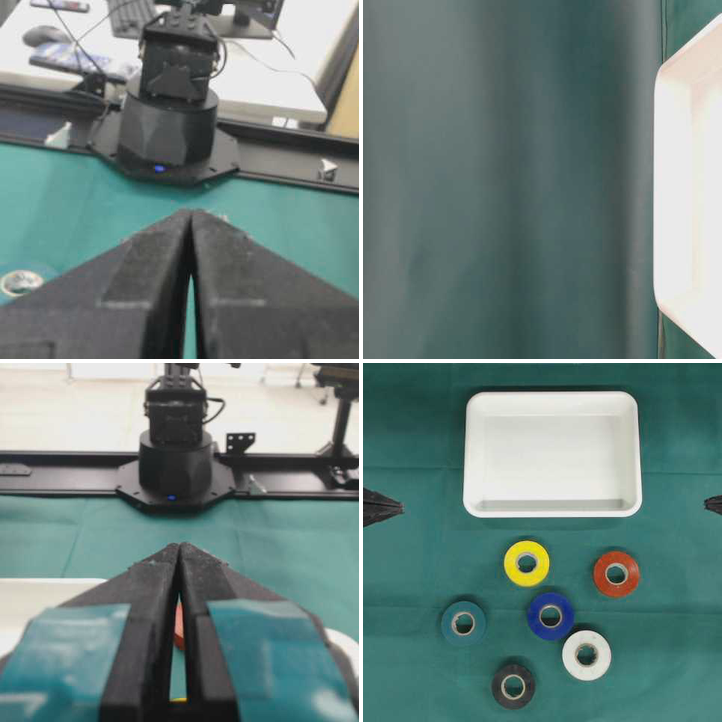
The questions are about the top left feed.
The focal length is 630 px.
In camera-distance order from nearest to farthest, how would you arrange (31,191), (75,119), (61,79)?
1. (31,191)
2. (75,119)
3. (61,79)

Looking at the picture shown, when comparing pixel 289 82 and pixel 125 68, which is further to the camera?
pixel 289 82

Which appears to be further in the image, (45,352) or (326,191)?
(326,191)

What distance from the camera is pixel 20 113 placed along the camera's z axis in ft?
2.956

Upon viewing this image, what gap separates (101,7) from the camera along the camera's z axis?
1549 mm

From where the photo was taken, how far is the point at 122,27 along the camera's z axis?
136.6 centimetres

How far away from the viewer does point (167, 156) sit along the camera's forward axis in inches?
30.74

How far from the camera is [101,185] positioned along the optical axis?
2.483 feet

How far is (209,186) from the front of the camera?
0.799 metres

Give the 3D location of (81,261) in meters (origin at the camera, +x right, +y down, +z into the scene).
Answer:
(-0.096, 0.081, 0.618)

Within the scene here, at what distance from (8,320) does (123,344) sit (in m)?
0.017

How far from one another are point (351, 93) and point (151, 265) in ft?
8.524

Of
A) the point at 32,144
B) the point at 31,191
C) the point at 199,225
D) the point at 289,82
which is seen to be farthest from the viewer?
the point at 289,82

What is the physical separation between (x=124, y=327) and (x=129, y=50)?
1250mm

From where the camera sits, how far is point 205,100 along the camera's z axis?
2.552 feet

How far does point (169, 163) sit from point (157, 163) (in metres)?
0.015

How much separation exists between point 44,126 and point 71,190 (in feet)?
0.580

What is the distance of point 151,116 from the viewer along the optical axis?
2.484ft

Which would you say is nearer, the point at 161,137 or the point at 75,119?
the point at 161,137

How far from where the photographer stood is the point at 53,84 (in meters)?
1.163

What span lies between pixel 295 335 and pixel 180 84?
677mm

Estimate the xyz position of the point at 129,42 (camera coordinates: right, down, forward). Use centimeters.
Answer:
(-10.5, -28.8, 133.9)

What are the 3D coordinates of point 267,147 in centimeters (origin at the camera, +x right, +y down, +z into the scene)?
(12.9, -4.7, 92.6)
